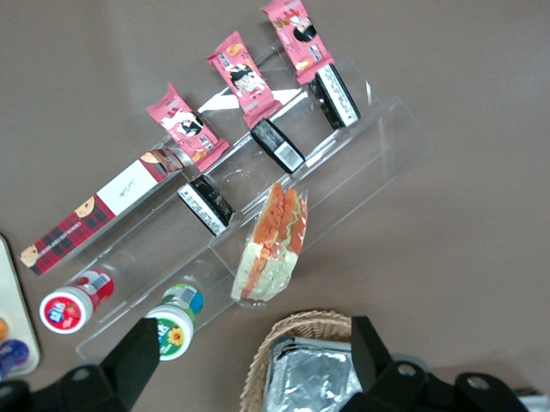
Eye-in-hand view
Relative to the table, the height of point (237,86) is 67 mm.
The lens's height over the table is 549 mm.
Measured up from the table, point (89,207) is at 112 mm.
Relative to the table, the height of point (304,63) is 62 mm.
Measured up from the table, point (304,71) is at 58 mm.
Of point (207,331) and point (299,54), point (299,54) is higher.
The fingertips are 405 mm off the table.
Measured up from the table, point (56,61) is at 0 mm.
